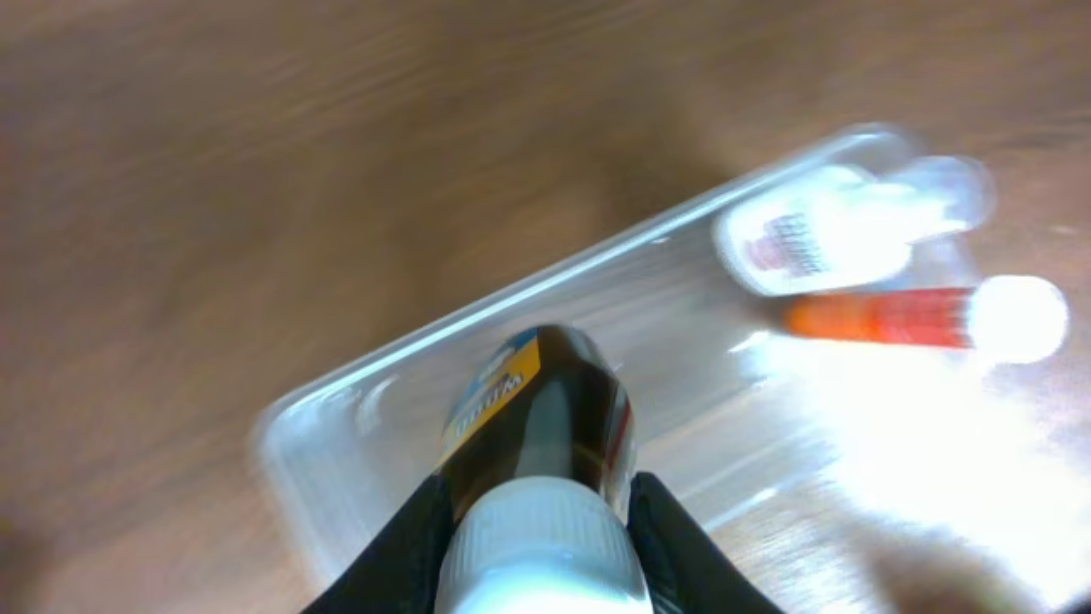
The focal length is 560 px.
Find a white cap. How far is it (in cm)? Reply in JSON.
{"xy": [539, 556], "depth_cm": 7.1}
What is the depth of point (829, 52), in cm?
36.4
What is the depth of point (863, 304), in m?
0.29
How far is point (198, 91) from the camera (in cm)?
31.3
